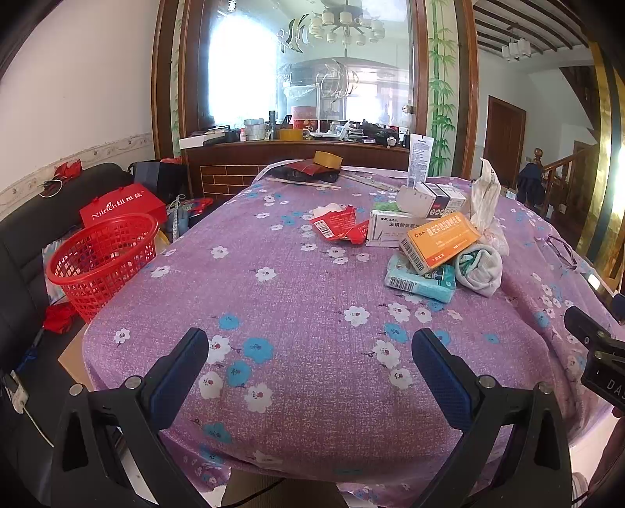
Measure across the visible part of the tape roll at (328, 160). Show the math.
Real span ~ 7.4 cm
Edge pixels: (314, 156), (341, 164)
Span in the image = sqrt((341 - 314)**2 + (164 - 156)**2) = 28 px
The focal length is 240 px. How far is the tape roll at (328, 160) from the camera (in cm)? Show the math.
Distance = focal length * real span / span in the image = 240 * 7.4 / 28 = 63.4 cm
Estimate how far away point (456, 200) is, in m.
0.267
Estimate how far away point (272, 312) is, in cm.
20.8
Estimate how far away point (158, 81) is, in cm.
92.7
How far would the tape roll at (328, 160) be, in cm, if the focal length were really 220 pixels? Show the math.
Distance = focal length * real span / span in the image = 220 * 7.4 / 28 = 58.1 cm
